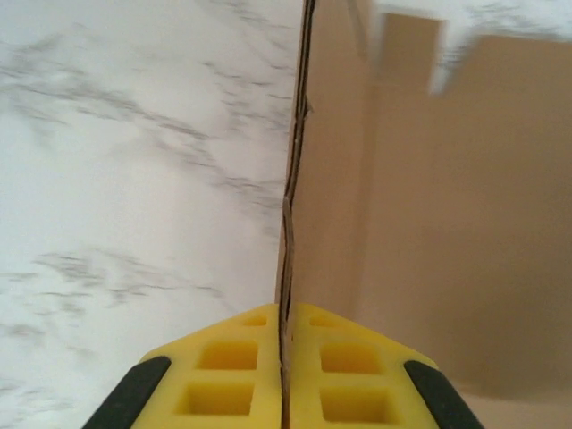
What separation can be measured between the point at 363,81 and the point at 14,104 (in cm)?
24.8

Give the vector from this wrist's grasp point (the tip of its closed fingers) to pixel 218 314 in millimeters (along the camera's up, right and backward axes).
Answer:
(-43, -48, -155)

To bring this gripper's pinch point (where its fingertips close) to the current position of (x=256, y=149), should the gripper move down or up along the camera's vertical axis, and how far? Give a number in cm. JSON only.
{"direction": "up", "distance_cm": 7.5}

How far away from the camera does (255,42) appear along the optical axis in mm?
253

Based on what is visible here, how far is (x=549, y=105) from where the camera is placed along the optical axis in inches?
9.90

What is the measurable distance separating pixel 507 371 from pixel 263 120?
0.818ft

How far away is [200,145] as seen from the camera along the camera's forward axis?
25.1 cm

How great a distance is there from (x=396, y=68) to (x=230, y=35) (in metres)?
0.123

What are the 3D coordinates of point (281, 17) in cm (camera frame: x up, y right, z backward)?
(14.3, -0.2, -25.4)

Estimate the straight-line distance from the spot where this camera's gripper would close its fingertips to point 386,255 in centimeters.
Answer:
16.4

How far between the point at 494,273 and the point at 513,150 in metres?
0.089

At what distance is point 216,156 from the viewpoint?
0.251m

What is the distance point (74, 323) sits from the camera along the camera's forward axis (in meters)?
0.247

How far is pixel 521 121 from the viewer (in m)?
0.250

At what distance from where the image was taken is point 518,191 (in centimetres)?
24.8

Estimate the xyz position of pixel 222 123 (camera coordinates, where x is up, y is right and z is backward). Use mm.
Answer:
(64, -45, -252)

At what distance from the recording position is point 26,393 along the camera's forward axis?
24.5 cm

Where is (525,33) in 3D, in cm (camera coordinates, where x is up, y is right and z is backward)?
(13.5, 18.1, -26.0)

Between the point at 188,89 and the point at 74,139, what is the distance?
8.8cm

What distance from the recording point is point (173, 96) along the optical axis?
9.87 inches

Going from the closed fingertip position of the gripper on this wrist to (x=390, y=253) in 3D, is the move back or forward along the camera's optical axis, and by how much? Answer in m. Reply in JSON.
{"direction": "forward", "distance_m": 0.148}

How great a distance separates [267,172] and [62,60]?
6.59 inches
